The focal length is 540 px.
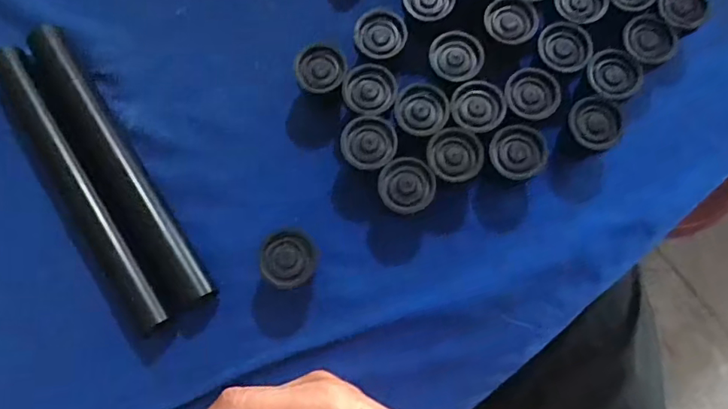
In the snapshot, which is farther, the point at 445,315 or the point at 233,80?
the point at 233,80

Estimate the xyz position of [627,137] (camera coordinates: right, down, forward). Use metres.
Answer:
(0.177, -0.045, 0.365)

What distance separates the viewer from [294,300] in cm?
34.9

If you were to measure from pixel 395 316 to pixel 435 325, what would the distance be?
0.026m

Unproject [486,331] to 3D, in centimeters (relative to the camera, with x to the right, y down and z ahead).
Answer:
(7.7, 8.0, 34.2)

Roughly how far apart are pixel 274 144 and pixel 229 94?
50mm

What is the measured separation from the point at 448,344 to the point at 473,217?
0.084 meters

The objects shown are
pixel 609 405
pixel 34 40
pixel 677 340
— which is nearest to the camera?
pixel 34 40

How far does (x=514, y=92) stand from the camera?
348mm

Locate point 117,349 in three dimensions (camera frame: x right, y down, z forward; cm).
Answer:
(-15.8, 9.3, 34.9)

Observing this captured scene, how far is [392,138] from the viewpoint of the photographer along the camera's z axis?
1.124 feet

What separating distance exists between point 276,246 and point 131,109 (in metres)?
0.147

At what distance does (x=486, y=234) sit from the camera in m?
0.359

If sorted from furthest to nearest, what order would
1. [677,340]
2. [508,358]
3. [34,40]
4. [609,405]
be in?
[677,340], [609,405], [34,40], [508,358]

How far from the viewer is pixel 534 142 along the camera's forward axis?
340mm

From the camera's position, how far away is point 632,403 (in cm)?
41.5

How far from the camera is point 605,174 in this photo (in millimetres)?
368

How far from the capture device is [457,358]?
34.0 centimetres

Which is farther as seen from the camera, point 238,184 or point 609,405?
point 609,405

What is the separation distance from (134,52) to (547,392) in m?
0.396

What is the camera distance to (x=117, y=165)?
14.02 inches

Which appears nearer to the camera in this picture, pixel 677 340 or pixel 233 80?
pixel 233 80

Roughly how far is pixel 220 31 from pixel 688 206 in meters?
0.342
